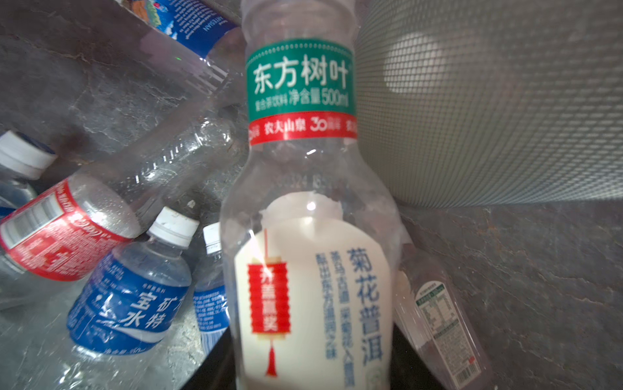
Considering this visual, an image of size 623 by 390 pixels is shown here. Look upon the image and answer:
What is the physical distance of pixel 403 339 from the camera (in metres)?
0.072

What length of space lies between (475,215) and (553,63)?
23.7 centimetres

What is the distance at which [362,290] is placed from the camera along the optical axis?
0.202 feet

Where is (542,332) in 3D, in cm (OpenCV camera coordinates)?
(27.1, 15.0, 26.8)

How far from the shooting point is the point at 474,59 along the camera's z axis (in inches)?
3.94

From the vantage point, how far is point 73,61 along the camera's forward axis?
0.217m

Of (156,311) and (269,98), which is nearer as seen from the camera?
(269,98)

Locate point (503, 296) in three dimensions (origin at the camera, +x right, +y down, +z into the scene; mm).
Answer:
(225, 110, 266)

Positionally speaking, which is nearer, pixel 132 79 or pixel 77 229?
pixel 77 229

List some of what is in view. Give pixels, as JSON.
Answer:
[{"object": "clear plastic bottle", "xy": [300, 187]}]

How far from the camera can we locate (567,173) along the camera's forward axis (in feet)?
0.350

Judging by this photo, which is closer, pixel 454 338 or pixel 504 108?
pixel 504 108

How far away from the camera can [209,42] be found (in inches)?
6.94

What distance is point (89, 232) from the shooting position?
0.500 ft

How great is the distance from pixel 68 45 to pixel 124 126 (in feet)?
0.325

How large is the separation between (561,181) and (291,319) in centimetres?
14.8

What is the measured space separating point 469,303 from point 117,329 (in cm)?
32.7

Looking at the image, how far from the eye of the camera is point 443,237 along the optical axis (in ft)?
0.862
